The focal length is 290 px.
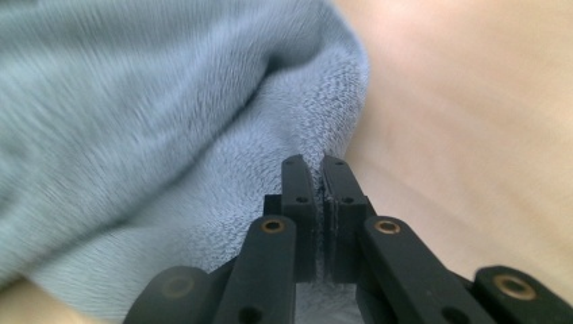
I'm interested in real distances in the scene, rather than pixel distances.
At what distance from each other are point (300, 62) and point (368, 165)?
70mm

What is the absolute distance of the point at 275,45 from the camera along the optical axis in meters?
0.16

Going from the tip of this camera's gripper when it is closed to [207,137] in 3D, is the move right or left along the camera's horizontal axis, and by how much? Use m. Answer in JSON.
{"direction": "left", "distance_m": 0.052}

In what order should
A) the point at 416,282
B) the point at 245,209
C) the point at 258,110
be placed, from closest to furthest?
the point at 416,282, the point at 245,209, the point at 258,110

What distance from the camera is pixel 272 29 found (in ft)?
0.53

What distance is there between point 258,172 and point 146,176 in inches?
2.34

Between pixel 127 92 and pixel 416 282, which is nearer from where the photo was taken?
pixel 416 282

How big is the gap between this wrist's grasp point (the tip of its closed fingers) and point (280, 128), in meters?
0.03

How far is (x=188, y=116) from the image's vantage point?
0.512 feet

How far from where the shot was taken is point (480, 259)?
117 mm

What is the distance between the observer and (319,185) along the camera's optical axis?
100 millimetres

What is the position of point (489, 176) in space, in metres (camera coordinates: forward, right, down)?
(0.133, 0.093, 0.007)

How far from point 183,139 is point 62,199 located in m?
0.06

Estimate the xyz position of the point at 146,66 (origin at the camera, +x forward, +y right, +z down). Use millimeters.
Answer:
(171, -82, -56)

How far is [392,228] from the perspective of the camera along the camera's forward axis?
73 millimetres

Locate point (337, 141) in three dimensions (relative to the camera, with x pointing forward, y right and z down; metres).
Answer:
(0.122, 0.021, -0.009)

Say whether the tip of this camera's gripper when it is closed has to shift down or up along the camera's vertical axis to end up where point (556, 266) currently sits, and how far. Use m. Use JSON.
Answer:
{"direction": "down", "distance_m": 0.034}

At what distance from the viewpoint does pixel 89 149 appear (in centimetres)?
14.7

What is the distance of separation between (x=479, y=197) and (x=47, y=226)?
18.4 centimetres

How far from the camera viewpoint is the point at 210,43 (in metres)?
0.17

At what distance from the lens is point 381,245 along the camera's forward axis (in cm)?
6.5

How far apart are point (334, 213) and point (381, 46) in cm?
14.3

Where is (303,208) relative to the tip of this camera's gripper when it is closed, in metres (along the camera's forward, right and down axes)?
(-0.034, -0.004, 0.006)

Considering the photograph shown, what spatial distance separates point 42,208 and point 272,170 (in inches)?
3.89

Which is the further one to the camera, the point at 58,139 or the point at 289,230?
the point at 58,139

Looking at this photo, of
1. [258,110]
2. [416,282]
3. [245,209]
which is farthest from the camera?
[258,110]
